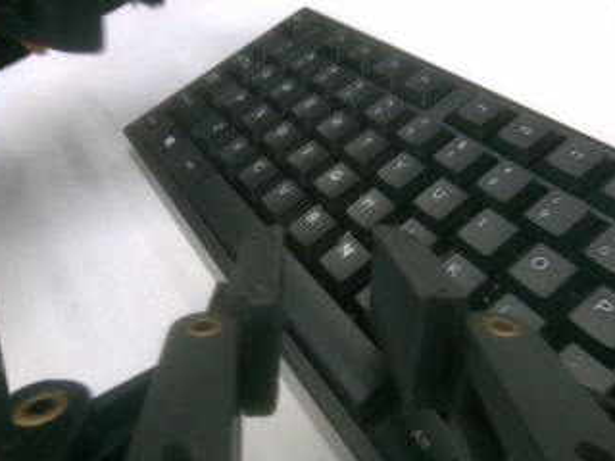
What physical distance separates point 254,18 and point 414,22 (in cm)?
10.9

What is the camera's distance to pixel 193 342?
0.065 meters

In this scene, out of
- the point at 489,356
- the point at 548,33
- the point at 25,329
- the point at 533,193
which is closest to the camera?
the point at 489,356

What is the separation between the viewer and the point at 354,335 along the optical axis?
0.123 meters

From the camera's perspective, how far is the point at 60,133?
10.02 inches

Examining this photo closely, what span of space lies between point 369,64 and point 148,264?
0.136 metres

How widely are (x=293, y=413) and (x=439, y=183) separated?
9.1 cm

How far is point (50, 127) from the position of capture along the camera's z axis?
261 mm

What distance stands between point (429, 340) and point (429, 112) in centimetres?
12.1

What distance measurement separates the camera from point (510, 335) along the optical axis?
0.068m

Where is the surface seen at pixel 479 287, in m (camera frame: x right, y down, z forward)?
(0.050, 0.017, 0.124)

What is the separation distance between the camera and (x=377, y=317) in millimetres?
102

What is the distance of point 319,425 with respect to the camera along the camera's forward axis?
12.7 centimetres

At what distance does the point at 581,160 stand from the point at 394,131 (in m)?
0.065

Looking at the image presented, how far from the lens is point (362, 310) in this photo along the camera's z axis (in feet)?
0.419

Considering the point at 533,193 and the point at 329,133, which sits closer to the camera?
the point at 533,193

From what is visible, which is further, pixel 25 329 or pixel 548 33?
pixel 548 33

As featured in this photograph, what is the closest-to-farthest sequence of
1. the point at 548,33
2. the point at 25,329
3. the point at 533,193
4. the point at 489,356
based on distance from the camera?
the point at 489,356 < the point at 533,193 < the point at 25,329 < the point at 548,33

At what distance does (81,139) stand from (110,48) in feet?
0.327

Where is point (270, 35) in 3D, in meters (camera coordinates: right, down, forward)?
(-0.021, -0.108, 0.231)

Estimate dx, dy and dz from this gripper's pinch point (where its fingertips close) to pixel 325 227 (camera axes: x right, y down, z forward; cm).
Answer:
(0.2, -1.0, 3.5)

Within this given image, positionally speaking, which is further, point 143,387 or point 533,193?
point 533,193

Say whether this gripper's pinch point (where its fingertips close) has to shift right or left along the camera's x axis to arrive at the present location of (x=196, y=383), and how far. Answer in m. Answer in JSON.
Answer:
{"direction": "left", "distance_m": 0.019}

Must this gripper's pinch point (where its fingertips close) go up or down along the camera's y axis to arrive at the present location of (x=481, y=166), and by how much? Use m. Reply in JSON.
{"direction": "up", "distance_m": 0.032}

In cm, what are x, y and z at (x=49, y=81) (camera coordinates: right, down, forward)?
(-19.0, -10.9, 29.6)

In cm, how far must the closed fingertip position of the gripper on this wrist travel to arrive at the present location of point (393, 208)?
4.5

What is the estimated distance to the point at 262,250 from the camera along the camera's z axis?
93mm
